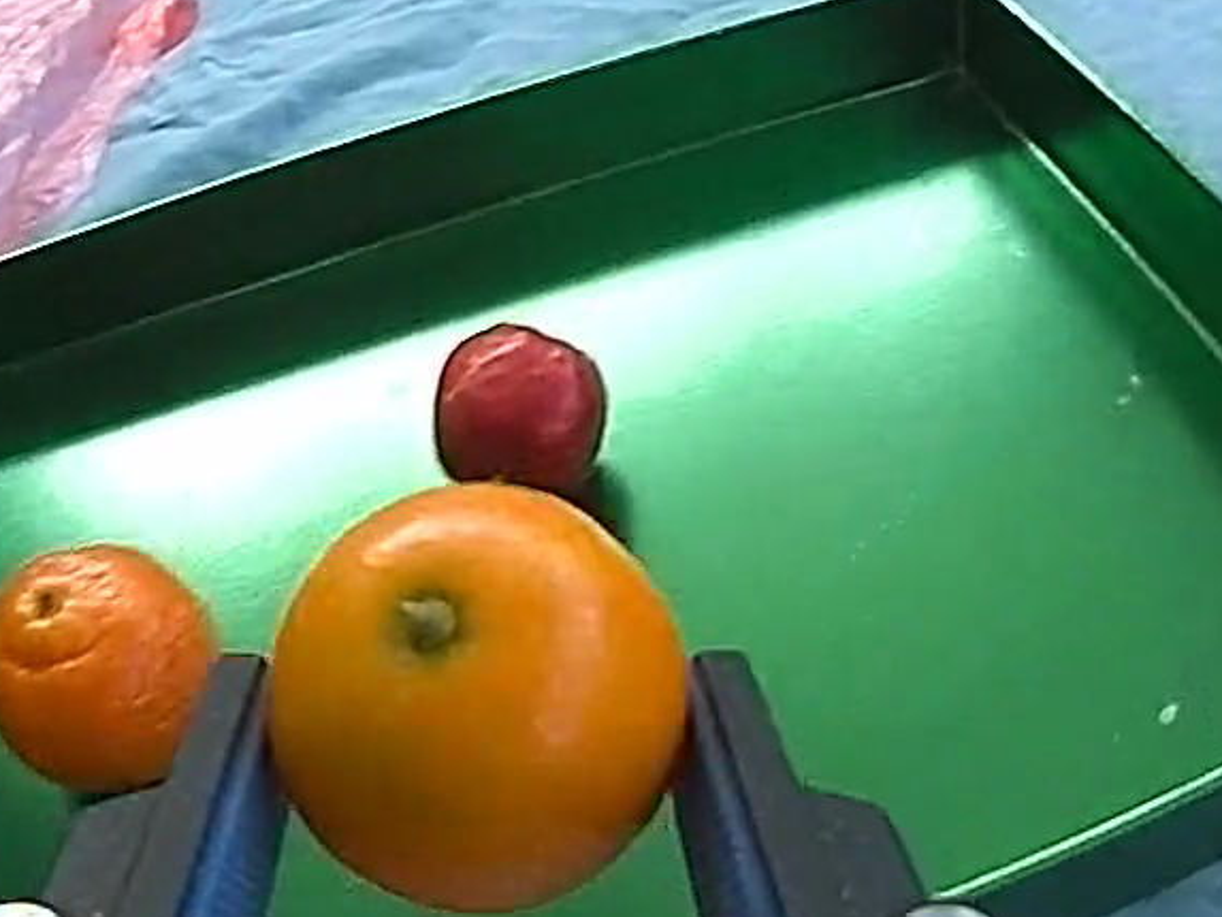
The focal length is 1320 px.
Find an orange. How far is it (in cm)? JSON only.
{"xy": [472, 683], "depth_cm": 9.8}
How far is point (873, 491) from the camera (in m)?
0.24
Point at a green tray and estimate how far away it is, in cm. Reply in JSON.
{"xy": [1088, 557], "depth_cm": 21.8}
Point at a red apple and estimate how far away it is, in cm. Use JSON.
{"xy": [519, 404], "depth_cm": 23.9}
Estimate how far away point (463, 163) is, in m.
0.32
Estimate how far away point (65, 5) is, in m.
0.47
